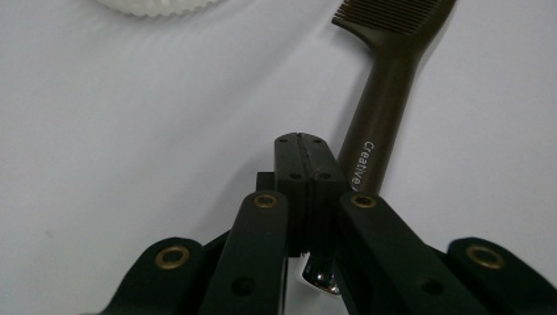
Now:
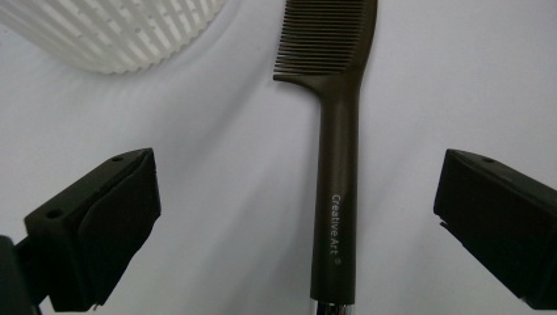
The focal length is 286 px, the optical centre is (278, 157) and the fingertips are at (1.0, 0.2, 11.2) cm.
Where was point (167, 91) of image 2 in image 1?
[198, 41]
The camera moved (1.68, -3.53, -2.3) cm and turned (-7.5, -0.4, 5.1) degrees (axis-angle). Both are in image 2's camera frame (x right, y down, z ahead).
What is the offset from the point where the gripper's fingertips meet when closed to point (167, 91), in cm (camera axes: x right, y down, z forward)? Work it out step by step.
In image 1: (198, 41)
Lens distortion: small
With the camera's turn undone = (198, 41) rotated by (7.5, 0.4, -5.1) degrees = (183, 3)
Disparity in y = 3 - 91 = -88 px
Pixels from centre = 3 - 157 = -154 px
Depth = (focal length · move down - pixels from centre · move ahead) / disparity = (286 · (-3.53) - (-154) · (-2.3)) / (-88) = (-1009.58 - 354.2) / (-88) = -1363.78 / (-88) = 15.5 cm
Right of the camera = (x - centre x) · depth / focal length = (167 - 278) · 15.5 / 286 = -6.0 cm
Down from the camera = (y - centre y) · depth / focal length = (91 - 157) · 15.5 / 286 = -3.6 cm
From the fingertips = (right, down, depth) - fingertips = (-6.0, -3.6, 15.5) - (1.0, 0.2, 11.2) = (-7.0, -3.8, 4.3) cm
Between the fingers? no
